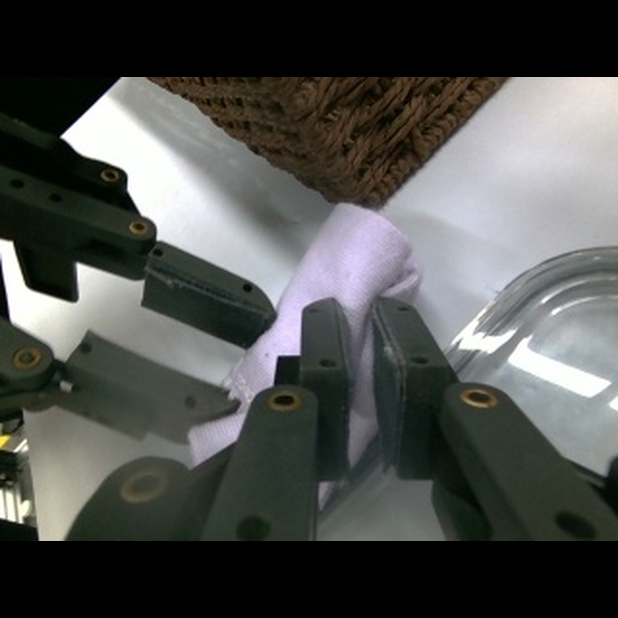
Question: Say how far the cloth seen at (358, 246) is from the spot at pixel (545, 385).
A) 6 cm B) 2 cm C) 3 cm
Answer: A

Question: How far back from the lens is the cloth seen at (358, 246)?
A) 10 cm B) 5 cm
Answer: A

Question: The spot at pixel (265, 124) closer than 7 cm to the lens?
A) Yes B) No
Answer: B

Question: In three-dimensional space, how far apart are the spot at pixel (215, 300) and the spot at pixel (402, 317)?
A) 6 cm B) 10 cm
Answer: A

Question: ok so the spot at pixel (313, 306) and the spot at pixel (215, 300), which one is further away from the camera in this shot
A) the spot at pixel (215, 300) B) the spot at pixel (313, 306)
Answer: A

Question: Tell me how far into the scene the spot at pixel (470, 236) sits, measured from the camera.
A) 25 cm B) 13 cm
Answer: B

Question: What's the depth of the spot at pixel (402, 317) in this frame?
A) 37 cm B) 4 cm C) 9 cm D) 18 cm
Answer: C

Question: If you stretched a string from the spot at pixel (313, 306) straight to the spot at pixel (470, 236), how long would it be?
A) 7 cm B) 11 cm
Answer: A

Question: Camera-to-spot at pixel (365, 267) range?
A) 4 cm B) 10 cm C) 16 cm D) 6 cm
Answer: B

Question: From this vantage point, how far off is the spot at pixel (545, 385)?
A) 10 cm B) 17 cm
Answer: A

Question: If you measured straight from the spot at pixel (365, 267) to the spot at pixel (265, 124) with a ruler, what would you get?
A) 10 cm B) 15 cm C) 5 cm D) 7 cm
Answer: A

